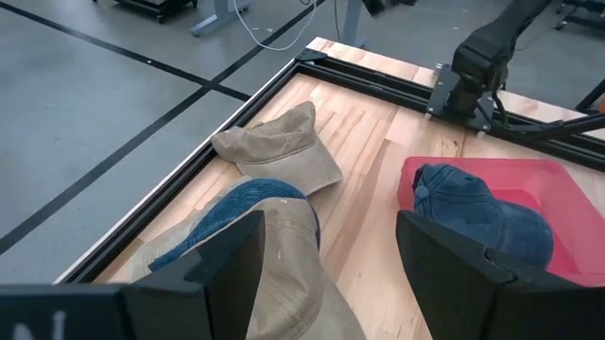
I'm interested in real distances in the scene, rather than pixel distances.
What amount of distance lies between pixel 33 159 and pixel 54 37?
57.78 inches

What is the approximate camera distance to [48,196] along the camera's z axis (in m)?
1.536

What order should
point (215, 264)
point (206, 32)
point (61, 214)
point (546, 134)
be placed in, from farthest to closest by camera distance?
point (206, 32)
point (61, 214)
point (546, 134)
point (215, 264)

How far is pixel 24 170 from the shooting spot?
64.59 inches

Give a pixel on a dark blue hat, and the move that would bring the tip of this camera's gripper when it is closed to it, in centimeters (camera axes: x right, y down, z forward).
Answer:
(482,212), offset (21.5, 3.2, 27.6)

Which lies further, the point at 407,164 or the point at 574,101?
the point at 574,101

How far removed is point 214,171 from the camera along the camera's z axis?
0.518 m

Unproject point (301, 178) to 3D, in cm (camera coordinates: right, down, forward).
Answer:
(-0.6, 1.0, 47.7)

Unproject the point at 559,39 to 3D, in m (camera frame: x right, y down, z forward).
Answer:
(2.464, -1.297, 2.935)

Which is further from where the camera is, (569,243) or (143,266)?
(569,243)

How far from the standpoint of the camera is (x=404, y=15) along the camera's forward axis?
9.965 ft

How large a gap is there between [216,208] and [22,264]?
1.468 meters

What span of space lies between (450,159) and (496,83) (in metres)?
0.196

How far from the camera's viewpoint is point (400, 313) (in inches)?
15.04

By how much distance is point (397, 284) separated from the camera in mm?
405

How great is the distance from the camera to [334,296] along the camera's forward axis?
0.357 m

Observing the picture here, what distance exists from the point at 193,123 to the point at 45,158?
818mm

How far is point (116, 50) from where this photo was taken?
2.443 meters
